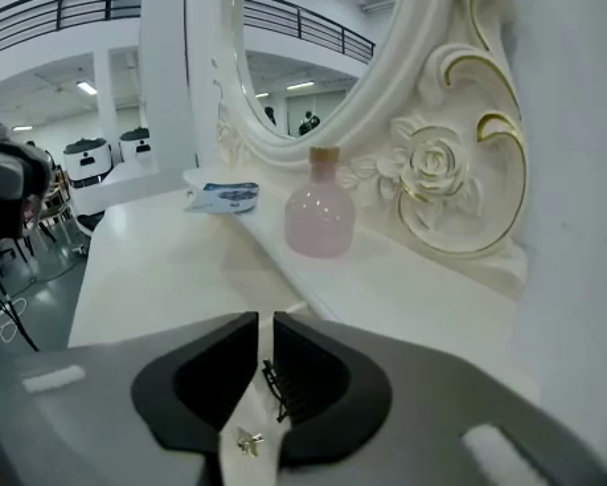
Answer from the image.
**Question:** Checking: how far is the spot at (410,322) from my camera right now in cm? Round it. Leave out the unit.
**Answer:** 15

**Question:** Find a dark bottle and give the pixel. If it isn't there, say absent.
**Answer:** absent

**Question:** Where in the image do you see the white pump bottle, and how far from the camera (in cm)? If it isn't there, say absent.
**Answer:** absent

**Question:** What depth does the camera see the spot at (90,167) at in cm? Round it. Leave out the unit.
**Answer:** 127

